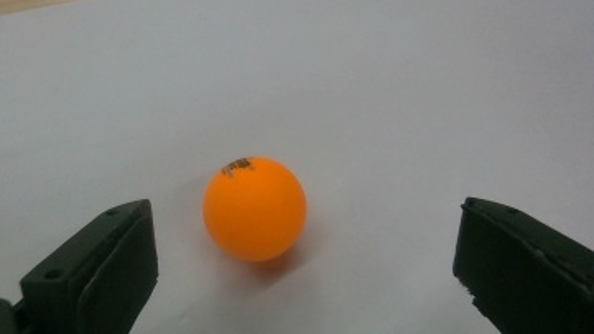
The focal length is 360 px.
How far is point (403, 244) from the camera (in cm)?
16.0
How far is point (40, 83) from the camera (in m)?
0.196
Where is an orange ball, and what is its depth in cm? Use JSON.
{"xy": [254, 206], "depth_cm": 12.4}
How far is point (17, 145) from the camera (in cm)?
17.2
